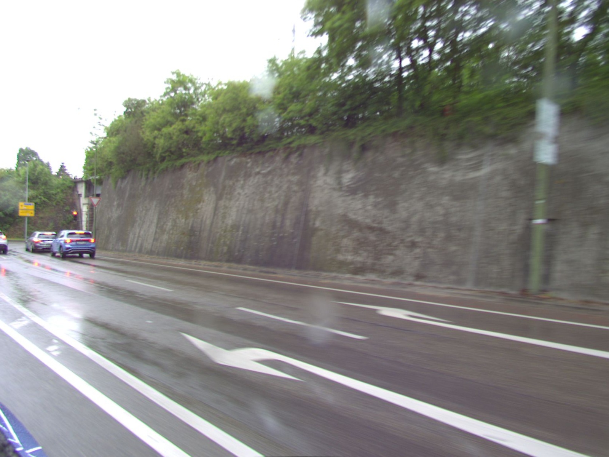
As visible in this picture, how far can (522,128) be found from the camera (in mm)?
8702

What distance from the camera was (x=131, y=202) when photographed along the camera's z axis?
83.1ft

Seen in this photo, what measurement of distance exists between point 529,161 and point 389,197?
11.6ft

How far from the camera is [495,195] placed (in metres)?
8.73

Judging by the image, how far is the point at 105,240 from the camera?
27356 millimetres

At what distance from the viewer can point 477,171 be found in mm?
9186

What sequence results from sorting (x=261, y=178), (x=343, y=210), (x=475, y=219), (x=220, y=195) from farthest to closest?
(x=220, y=195), (x=261, y=178), (x=343, y=210), (x=475, y=219)

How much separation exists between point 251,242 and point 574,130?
10.7m

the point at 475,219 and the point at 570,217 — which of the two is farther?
the point at 475,219

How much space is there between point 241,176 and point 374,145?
22.7 ft

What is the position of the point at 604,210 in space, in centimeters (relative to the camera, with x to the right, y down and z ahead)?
(572, -33, 725)

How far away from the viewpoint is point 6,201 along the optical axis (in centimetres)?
5026

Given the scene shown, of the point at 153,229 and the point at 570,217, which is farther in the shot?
the point at 153,229

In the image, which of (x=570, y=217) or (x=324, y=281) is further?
(x=324, y=281)

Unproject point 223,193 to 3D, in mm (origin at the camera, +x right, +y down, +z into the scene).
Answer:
(-3702, -1537, 17262)

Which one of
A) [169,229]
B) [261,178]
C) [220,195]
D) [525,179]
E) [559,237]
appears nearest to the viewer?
[559,237]

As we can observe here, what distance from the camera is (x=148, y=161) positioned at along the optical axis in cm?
2469

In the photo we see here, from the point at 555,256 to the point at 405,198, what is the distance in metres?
3.80

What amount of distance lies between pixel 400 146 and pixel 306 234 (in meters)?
4.13

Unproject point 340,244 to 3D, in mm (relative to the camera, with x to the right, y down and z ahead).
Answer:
(1097, 485, 11682)

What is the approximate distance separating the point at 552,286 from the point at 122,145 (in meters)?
26.0

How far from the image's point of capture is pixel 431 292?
8.88 metres

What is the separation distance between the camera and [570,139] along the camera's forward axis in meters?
7.93
